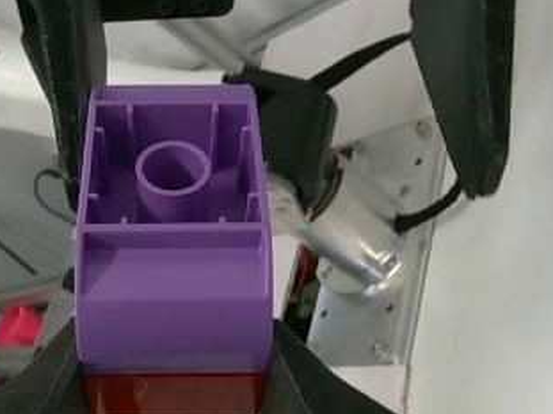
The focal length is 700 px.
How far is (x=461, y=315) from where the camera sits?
1.494 feet

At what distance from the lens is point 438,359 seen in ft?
1.475

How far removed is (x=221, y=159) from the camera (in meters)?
0.134

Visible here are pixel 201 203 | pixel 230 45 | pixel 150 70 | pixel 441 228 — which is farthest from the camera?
pixel 230 45

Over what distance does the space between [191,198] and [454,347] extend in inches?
14.22

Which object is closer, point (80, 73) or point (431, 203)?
point (80, 73)

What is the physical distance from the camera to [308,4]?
0.826 m

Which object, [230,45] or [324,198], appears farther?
[230,45]

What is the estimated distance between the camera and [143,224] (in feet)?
0.364

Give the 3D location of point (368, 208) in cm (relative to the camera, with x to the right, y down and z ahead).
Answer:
(6.2, 0.2, 49.4)

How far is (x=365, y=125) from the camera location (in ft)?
2.033

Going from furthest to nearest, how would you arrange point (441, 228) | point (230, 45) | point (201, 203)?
point (230, 45) → point (441, 228) → point (201, 203)

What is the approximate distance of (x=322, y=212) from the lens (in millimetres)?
471

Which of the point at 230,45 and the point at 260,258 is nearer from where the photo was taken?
the point at 260,258

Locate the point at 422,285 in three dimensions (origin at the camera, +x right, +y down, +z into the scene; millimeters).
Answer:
(98, 54, 491)

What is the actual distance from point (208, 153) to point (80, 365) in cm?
4.7

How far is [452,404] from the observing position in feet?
1.394

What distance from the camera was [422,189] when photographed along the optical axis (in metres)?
0.523

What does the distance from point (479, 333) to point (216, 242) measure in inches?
14.15

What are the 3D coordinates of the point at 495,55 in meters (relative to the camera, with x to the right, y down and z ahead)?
(0.043, -0.030, 0.148)

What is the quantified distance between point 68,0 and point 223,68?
691mm

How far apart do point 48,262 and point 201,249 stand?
1.992 meters

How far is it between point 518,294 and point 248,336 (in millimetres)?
356
